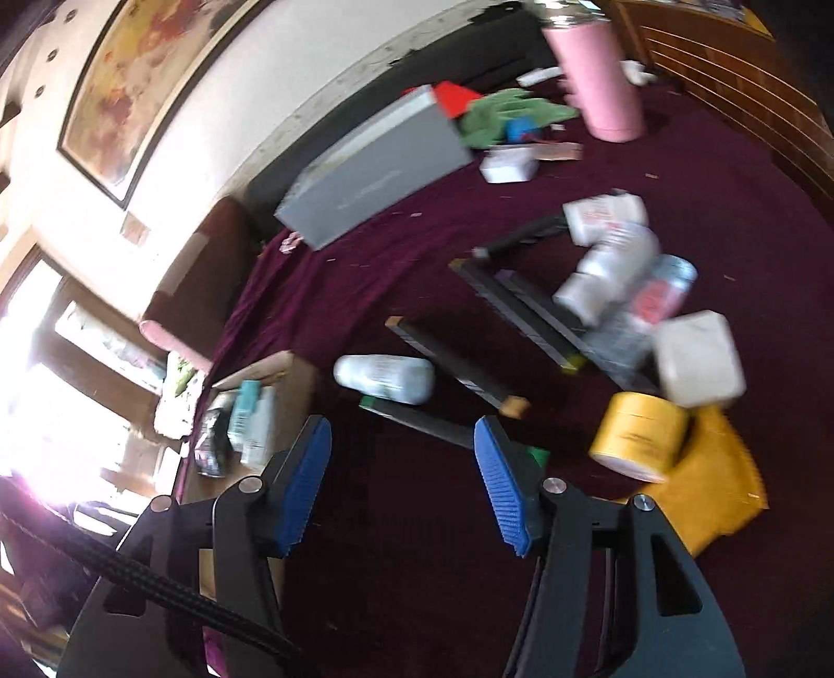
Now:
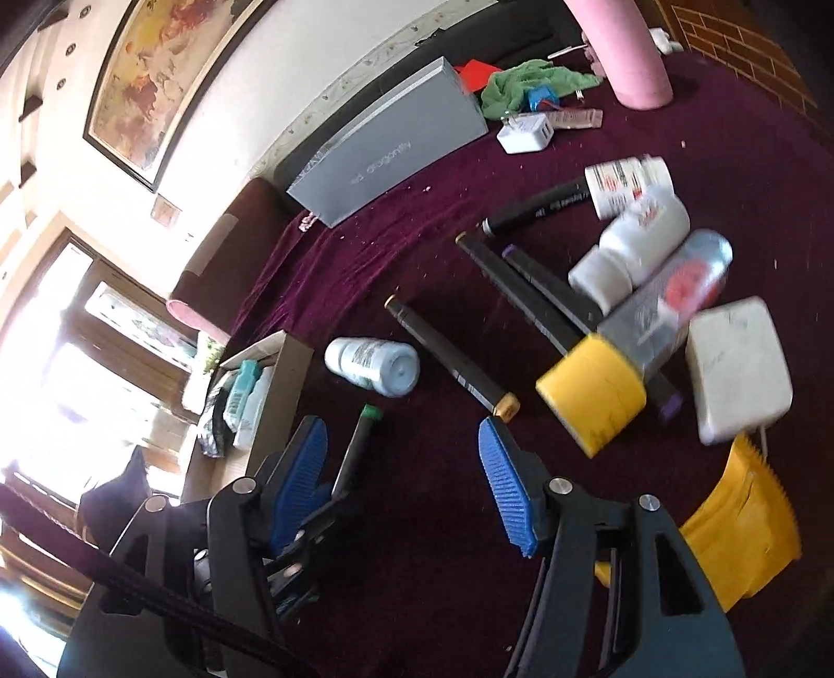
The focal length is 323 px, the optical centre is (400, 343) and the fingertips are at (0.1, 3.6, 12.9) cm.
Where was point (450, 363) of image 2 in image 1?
[459, 373]
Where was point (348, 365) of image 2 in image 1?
[363, 378]
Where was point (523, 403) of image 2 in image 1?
[531, 402]
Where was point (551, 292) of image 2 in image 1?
[544, 308]
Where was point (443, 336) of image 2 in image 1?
[450, 349]
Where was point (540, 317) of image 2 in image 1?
[535, 330]
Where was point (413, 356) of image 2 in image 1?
[429, 367]
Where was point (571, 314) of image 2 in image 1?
[562, 326]
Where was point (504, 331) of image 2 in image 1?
[504, 344]
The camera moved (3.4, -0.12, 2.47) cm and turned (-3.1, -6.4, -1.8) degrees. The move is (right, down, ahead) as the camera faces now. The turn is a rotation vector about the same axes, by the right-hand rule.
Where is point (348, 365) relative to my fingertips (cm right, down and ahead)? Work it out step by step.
Same point in image 1: (363, 378)
Lens distortion: small
Without the rotation = (363, 378) rotated by (3.1, 6.4, 1.8) degrees = (399, 360)
Parallax in x = 399 − 348 = 51 px
Pixels from centre = 399 − 400 = -1 px
Depth = (focal length × move right − pixels from centre × move ahead) ÷ parallax = (323 × 3.4 − (-1) × 2.47) ÷ 51 = (1098.2 − (-2.47)) ÷ 51 = 1100.67 ÷ 51 = 21.6 cm
Right of the camera = (x − centre x) × depth ÷ focal length = (348 − 400) × 21.6 ÷ 323 = -3.5 cm
Down from the camera = (y − centre y) × depth ÷ focal length = (365 − 343) × 21.6 ÷ 323 = 1.5 cm
Offset = (right, down, depth) − fingertips = (-3.5, 1.5, 21.6) − (0.1, 3.6, 12.9) = (-3.6, -2.1, 8.7) cm
Between the fingers? no
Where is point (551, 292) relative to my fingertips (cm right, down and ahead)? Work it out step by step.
Same point in image 1: (544, 308)
Lens distortion: small
Without the rotation = (544, 308) rotated by (3.1, 6.4, 1.8) degrees = (592, 293)
Parallax in x = 592 − 551 = 41 px
Pixels from centre = 592 − 400 = 192 px
Depth = (focal length × move right − pixels from centre × move ahead) ÷ parallax = (323 × 3.4 − 192 × 2.47) ÷ 41 = (1098.2 − 474.24) ÷ 41 = 623.96 ÷ 41 = 15.2 cm
Right of the camera ≈ 7.7 cm
Down from the camera ≈ -2.6 cm
Offset = (right, down, depth) − fingertips = (7.7, -2.6, 15.2) − (0.1, 3.6, 12.9) = (7.6, -6.2, 2.3) cm
Between the fingers? no
